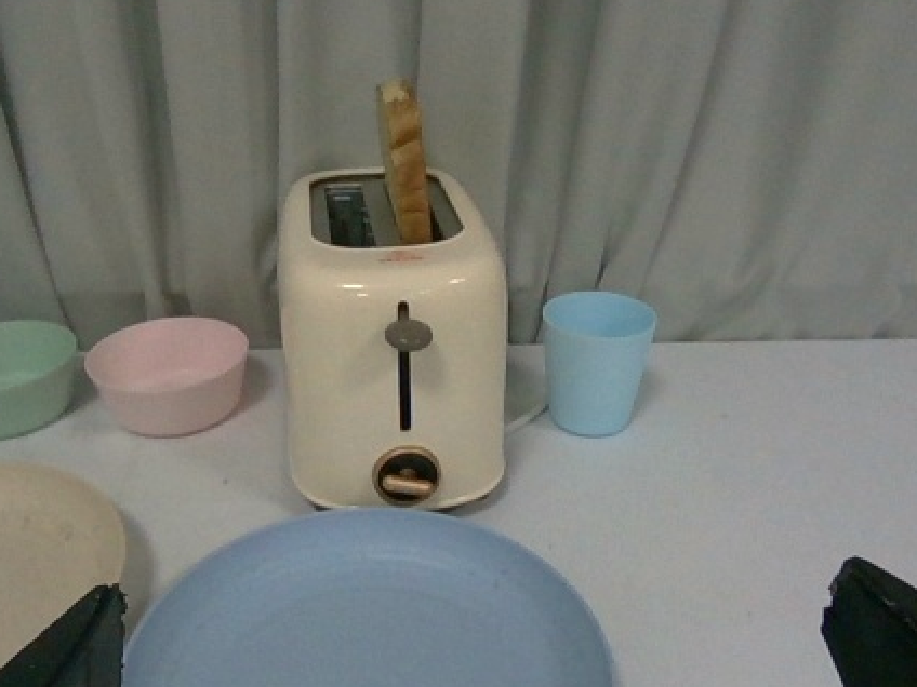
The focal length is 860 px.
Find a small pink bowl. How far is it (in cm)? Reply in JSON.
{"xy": [189, 359], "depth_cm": 67.3}
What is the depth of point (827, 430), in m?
0.601
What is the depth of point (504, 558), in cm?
46.5
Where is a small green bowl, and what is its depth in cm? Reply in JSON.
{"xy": [11, 396], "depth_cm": 60.1}
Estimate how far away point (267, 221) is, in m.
0.654
